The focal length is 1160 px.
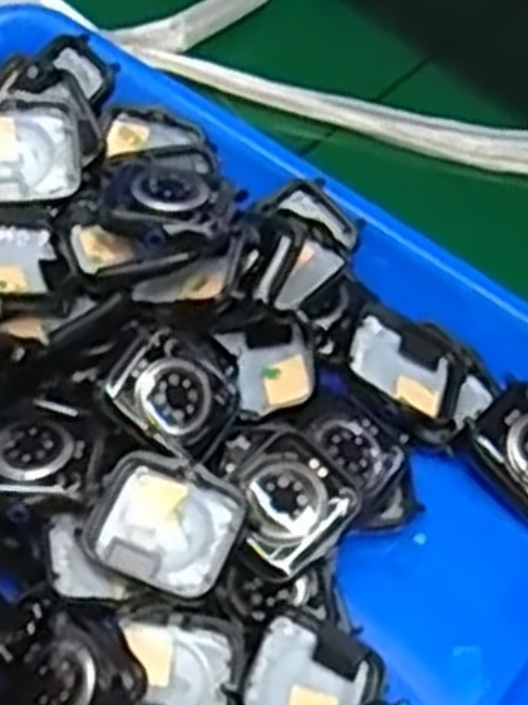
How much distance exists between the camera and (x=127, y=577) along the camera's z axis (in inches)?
13.29

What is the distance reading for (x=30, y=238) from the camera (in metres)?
0.391

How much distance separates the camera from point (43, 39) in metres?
0.455

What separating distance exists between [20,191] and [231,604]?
0.156 meters

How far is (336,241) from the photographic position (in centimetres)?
39.9

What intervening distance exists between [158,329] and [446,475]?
0.356 ft

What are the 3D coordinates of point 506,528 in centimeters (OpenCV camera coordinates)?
(8.0, 5.8, 38.4)

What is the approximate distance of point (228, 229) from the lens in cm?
37.6

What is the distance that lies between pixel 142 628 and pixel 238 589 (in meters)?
0.031

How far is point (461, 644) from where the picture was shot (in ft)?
1.204

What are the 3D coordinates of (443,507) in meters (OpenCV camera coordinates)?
(0.059, 0.051, 0.385)

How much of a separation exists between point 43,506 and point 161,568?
3.9cm

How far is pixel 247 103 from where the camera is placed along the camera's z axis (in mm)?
480

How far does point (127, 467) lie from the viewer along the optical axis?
348 millimetres

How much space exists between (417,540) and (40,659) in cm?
12.7

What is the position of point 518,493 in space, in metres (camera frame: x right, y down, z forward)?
(0.083, 0.046, 0.383)

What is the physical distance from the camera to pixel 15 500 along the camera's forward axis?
1.088 ft

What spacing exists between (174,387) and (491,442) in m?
0.105
